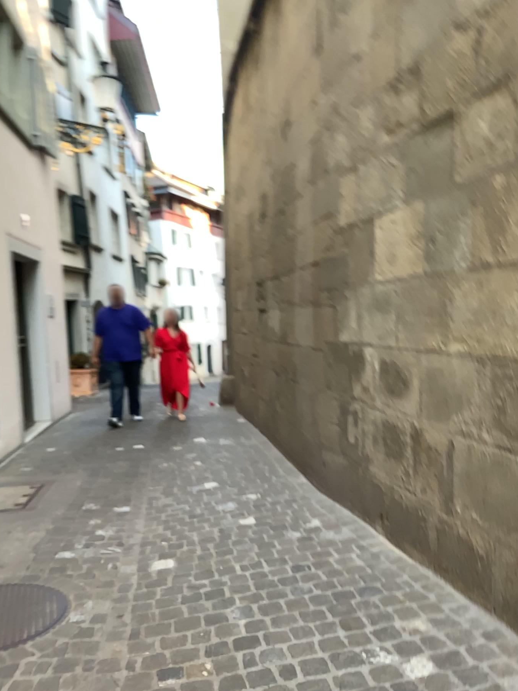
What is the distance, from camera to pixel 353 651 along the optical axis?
226 cm

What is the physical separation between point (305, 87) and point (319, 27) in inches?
16.8

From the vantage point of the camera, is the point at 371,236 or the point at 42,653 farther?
the point at 371,236

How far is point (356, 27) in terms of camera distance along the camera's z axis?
3477mm

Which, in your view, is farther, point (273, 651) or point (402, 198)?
point (402, 198)

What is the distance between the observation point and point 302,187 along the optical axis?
4.49m

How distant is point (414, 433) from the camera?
303 cm

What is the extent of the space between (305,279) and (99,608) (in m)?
2.60

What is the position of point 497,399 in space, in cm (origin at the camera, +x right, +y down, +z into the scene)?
(92, 21, 239)

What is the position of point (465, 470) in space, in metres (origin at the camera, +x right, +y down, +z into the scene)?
(0.86, 0.52, 2.60)

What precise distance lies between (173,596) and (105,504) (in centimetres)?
159

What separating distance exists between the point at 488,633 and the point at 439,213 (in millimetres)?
1746

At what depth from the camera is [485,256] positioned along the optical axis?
2.45 meters

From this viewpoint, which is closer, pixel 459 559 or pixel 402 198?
pixel 459 559

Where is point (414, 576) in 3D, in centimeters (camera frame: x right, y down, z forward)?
(70, 105, 282)

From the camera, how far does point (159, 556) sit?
10.7ft

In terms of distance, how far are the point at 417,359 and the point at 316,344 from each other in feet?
4.36

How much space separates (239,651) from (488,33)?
252 cm

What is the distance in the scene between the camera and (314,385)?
14.4 feet

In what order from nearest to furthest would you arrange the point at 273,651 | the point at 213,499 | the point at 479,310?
the point at 273,651, the point at 479,310, the point at 213,499

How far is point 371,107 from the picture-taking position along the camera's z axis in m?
3.44

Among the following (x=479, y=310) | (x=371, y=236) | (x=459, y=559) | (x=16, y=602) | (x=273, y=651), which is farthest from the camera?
(x=371, y=236)

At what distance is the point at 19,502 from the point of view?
169 inches
